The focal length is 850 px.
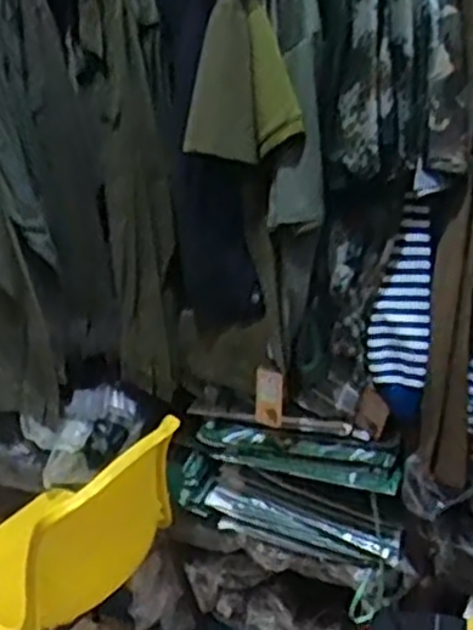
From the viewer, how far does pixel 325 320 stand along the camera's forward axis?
147.8 centimetres

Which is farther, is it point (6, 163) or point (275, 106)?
point (6, 163)

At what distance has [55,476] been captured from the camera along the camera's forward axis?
6.263ft

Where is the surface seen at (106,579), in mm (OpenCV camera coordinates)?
(-246, 499, 1554)

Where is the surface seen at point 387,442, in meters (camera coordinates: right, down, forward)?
(0.267, 0.228, 1.514)

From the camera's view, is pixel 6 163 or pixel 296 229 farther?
pixel 6 163

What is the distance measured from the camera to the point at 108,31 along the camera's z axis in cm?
155.6

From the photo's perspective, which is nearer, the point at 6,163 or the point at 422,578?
the point at 422,578

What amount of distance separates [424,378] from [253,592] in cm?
73.7

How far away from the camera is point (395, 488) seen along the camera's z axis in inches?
57.91

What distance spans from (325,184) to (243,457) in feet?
1.834

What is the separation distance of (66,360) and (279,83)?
2.500 ft

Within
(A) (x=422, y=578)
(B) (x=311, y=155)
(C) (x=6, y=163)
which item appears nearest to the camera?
(B) (x=311, y=155)

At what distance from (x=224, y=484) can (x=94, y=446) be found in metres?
0.319

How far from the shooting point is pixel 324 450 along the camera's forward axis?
1.543 m

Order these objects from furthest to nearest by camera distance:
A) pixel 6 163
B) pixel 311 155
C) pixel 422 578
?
pixel 6 163 > pixel 422 578 > pixel 311 155

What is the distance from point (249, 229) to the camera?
1.478 metres

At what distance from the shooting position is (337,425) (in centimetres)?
152.7

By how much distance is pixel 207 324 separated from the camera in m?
1.588

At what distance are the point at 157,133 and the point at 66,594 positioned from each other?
83.5 centimetres

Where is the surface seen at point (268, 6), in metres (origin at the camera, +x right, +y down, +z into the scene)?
(0.046, -0.466, 1.402)

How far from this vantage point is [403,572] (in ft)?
5.167

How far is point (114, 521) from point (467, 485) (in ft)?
2.092
